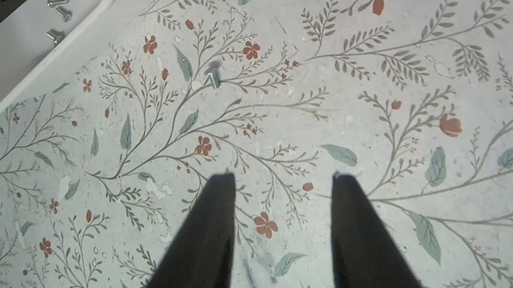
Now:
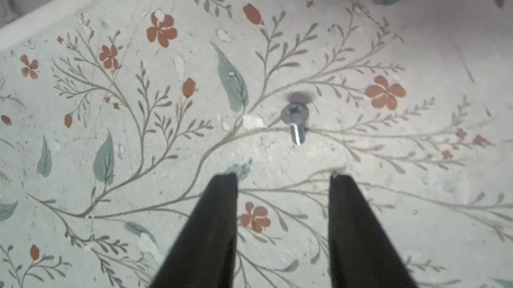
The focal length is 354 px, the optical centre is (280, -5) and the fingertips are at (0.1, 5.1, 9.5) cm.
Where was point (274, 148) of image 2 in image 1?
[207, 97]
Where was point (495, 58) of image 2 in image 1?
[291, 18]
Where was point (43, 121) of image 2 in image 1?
[94, 118]
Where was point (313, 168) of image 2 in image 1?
[227, 104]
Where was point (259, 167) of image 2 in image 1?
[202, 112]
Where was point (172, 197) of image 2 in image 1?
[161, 147]
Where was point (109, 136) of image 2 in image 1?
[127, 116]
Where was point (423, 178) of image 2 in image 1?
[277, 93]
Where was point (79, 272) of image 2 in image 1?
[114, 222]
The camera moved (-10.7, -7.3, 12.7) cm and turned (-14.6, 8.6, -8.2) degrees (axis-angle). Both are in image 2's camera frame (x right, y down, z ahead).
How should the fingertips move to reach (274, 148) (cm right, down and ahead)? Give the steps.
Match in image 1: (207, 97)
Lens distortion: small
With the camera's turn undone = (207, 97) rotated by (14.6, -8.6, 8.2) degrees = (145, -9)
Shift in y = -9 - 148 = -157 px
Pixels from centre = -9 - (-5) = -4 px
Depth = (focal length * move down - pixels from centre * move ahead) / shift = (354 * (-7.3) - (-4) * 12.7) / (-157) = (-2584.2 - (-50.8)) / (-157) = -2533.4 / (-157) = 16.1 cm
Right of the camera ≈ -0.3 cm
Down from the camera ≈ 6.5 cm
From the fingertips = (right, down, depth) - fingertips = (-0.3, 6.5, 16.1) - (0.1, 5.1, 9.5) = (-0.4, 1.4, 6.6) cm
Between the fingers? no
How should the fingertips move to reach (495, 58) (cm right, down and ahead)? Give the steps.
Match in image 1: (291, 18)
Lens distortion: small
With the camera's turn undone = (291, 18) rotated by (14.6, -8.6, 8.2) degrees = (240, -76)
Shift in x = 240 - 495 = -255 px
Pixels from centre = 240 - 280 = -40 px
Depth = (focal length * move right - pixels from centre * move ahead) / shift = (354 * (-10.7) - (-40) * 12.7) / (-255) = (-3787.8 - (-508)) / (-255) = -3279.8 / (-255) = 12.9 cm
Right of the camera = (x - centre x) * depth / focal length = (495 - 280) * 12.9 / 354 = 7.8 cm
Down from the camera = (y - centre y) * depth / focal length = (58 - (-5)) * 12.9 / 354 = 2.3 cm
From the fingertips = (right, down, depth) - fingertips = (7.8, 2.3, 12.9) - (0.1, 5.1, 9.5) = (7.7, -2.8, 3.4) cm
Between the fingers? no
